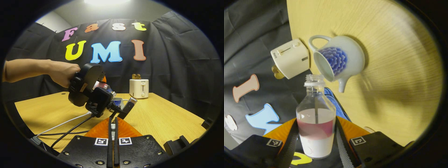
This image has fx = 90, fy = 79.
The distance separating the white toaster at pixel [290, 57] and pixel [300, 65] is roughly 83mm.
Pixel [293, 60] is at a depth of 332mm.
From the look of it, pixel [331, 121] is 114mm from the camera.
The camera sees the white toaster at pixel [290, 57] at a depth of 319mm.
